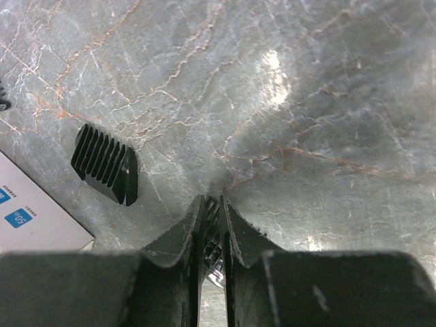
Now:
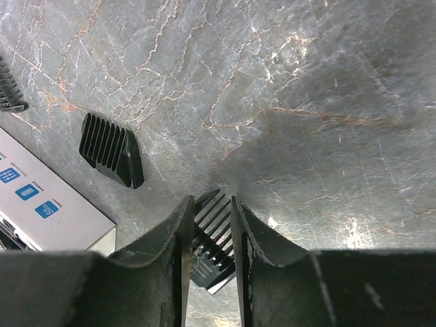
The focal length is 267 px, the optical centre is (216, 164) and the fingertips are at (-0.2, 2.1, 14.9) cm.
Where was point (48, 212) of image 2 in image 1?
[20, 221]
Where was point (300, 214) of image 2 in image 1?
[301, 247]
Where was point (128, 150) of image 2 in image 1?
[127, 166]
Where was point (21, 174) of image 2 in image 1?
out of view
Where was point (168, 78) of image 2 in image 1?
[185, 104]
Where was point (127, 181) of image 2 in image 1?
[119, 197]
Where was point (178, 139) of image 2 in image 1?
[184, 163]
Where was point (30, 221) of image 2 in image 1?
[0, 231]
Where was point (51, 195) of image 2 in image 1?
[24, 202]
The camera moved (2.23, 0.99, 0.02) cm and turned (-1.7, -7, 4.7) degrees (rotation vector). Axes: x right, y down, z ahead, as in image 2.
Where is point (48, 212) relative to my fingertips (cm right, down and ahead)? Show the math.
In image 1: (20, 221)
Lens distortion: small
With the camera's turn undone = (20, 221) rotated by (1.7, 7, -4.7) degrees = (72, 222)
Parallax in x = 72 - 48 = 24 px
Pixels from centre = 72 - 216 = -144 px
Depth = (focal length * move right - pixels from centre * move ahead) / parallax = (267 * 2.23 - (-144) * 0.02) / 24 = (595.41 - (-2.88)) / 24 = 598.29 / 24 = 24.9 cm
Right of the camera ≈ -15.8 cm
Down from the camera ≈ 4.6 cm
From the fingertips = (right, down, depth) - fingertips = (-15.8, 4.6, 24.9) - (-0.2, 2.1, 14.9) = (-15.6, 2.5, 10.0) cm
Would the fingertips close on that exact spot? no
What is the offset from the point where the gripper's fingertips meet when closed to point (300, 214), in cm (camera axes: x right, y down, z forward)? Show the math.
In image 1: (301, 247)
Lens distortion: small
With the camera's turn undone = (301, 247) rotated by (1.7, 7, -4.7) degrees = (344, 233)
Parallax in x = 344 - 300 = 44 px
Pixels from centre = 344 - 216 = 128 px
Depth = (focal length * move right - pixels from centre * move ahead) / parallax = (267 * 2.23 - 128 * 0.02) / 44 = (595.41 - 2.56) / 44 = 592.85 / 44 = 13.5 cm
Right of the camera = (x - centre x) * depth / focal length = (300 - 216) * 13.5 / 267 = 4.2 cm
Down from the camera = (y - centre y) * depth / focal length = (214 - 164) * 13.5 / 267 = 2.5 cm
From the fingertips = (right, down, depth) - fingertips = (4.2, 2.5, 13.5) - (-0.2, 2.1, 14.9) = (4.4, 0.4, -1.4) cm
Would the fingertips close on that exact spot? maybe
